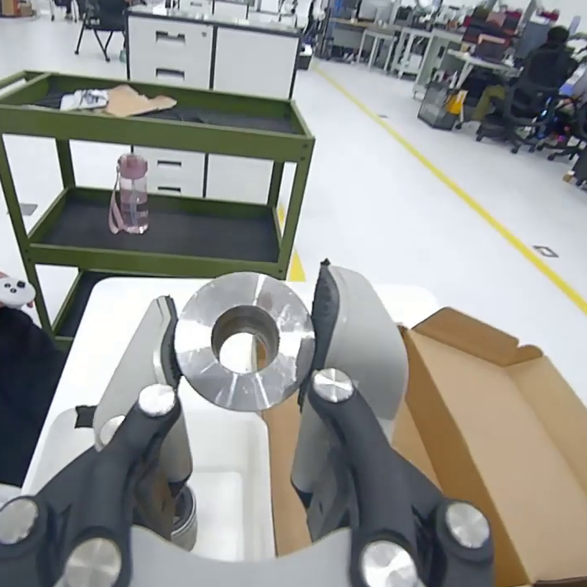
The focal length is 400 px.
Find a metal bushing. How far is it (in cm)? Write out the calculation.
Position in the image: (255, 304)
Edge pixels: (196, 292), (295, 392)
Span in the image = √((295 − 196)² + (392 − 292)²) = 141 px
Actual span ≈ 4.1 cm
Distance from the camera = focal length × actual span ÷ span in the image = 400 × 4.1 ÷ 141 = 11.6 cm
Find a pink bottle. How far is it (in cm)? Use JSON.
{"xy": [127, 213], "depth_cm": 108.9}
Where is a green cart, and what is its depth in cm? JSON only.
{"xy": [196, 237], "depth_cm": 112.6}
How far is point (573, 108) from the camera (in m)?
3.262
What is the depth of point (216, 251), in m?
1.081
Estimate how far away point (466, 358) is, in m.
0.544
